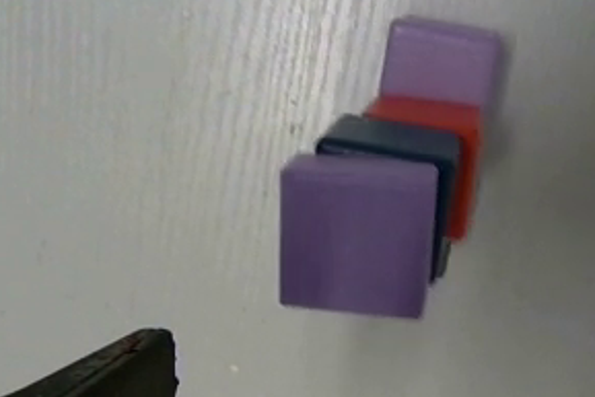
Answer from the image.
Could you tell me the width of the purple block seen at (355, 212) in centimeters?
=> 3
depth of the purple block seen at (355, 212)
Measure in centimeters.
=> 16
